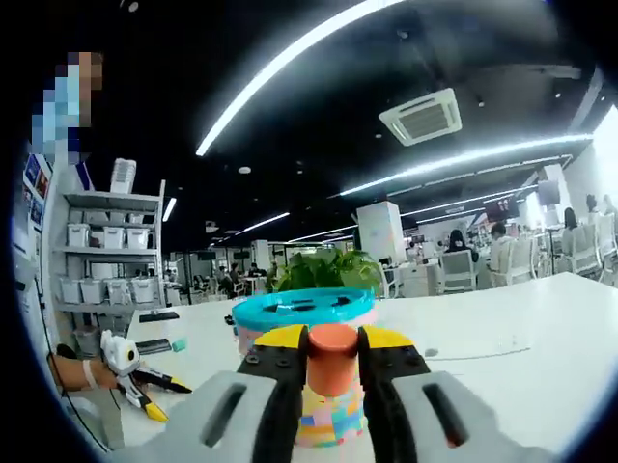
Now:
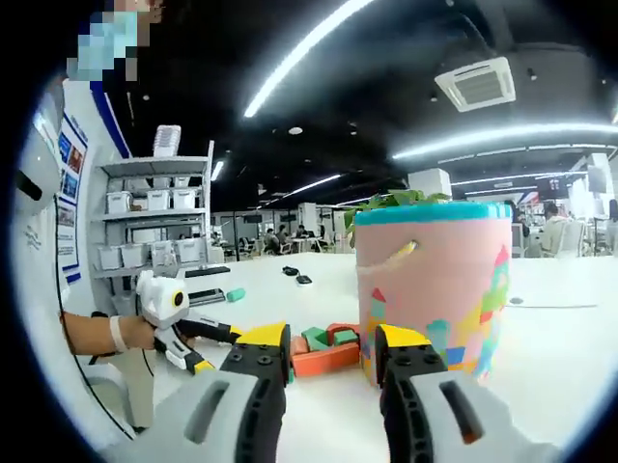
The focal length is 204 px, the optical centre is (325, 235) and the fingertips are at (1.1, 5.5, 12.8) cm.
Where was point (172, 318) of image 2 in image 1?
[128, 369]
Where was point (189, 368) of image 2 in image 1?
[143, 407]
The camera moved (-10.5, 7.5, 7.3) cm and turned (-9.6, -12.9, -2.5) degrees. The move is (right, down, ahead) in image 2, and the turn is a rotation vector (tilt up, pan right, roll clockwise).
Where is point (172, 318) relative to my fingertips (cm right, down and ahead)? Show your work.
In image 1: (128, 369)
Lens distortion: too large to triangulate
Depth ≈ 21.6 cm
Right of the camera ≈ -22.4 cm
Down from the camera ≈ 12.1 cm
From the fingertips = (right, down, depth) - fingertips = (-22.4, 12.1, 21.6) - (1.1, 5.5, 12.8) = (-23.5, 6.6, 8.8) cm
Is that point where the fingertips would close? no
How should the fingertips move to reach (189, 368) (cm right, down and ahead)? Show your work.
In image 1: (143, 407)
Lens distortion: too large to triangulate
Depth ≈ 17.4 cm
Right of the camera ≈ -17.4 cm
Down from the camera ≈ 17.1 cm
From the fingertips = (right, down, depth) - fingertips = (-17.4, 17.1, 17.4) - (1.1, 5.5, 12.8) = (-18.5, 11.6, 4.6) cm
Is that point where the fingertips would close? no
